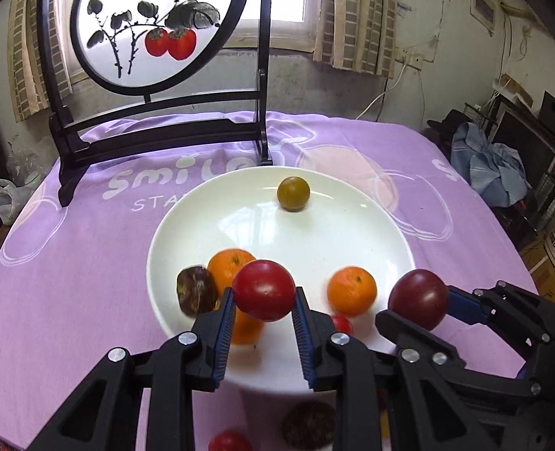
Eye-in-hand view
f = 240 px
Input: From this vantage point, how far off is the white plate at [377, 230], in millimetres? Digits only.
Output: 257
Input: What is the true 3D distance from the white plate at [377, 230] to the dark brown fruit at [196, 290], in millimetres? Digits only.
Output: 205
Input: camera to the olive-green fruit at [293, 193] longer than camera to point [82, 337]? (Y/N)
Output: Y
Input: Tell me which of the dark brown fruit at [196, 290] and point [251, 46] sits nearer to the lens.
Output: dark brown fruit at [196, 290]
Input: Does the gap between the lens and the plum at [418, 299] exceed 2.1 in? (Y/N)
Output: Y
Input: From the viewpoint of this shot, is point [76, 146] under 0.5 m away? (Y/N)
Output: Y
